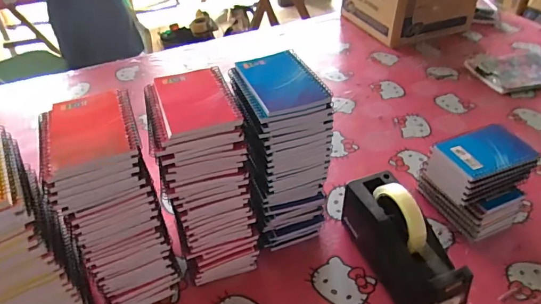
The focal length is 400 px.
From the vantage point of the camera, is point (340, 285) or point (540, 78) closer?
point (340, 285)

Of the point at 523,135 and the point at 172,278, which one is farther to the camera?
the point at 523,135

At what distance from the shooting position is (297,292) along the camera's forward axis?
55.4cm

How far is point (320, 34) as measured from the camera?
1.26 m

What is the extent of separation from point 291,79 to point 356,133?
0.36m

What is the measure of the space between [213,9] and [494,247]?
234.7cm

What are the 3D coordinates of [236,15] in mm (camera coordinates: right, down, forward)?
(-215, -869, 2529)

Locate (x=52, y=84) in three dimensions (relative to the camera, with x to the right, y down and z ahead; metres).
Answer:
(-0.562, -0.174, 1.024)

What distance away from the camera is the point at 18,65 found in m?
1.77

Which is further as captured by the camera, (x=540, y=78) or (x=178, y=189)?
(x=540, y=78)

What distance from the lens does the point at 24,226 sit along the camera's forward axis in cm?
38.5

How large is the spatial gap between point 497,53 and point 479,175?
657 millimetres

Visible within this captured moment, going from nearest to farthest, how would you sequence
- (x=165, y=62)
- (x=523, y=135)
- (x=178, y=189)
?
(x=178, y=189), (x=523, y=135), (x=165, y=62)

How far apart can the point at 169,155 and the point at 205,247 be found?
0.16 metres

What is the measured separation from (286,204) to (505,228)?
362mm

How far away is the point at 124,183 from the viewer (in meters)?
0.42

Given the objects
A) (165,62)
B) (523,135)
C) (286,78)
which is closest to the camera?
(286,78)

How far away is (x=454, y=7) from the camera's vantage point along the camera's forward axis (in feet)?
3.73

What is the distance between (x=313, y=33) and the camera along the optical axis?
1273 millimetres

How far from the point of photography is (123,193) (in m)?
0.43

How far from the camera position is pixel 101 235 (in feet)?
1.47

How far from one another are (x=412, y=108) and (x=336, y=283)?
0.50 meters

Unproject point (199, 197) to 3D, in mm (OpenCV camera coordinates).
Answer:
(-87, 56, 489)
